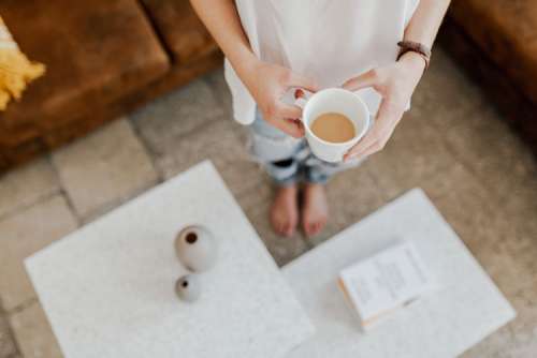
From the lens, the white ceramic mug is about 1.1 m away.
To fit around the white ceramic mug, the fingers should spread 0.1 m.
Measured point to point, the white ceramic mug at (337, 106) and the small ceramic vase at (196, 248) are 0.4 m apart.
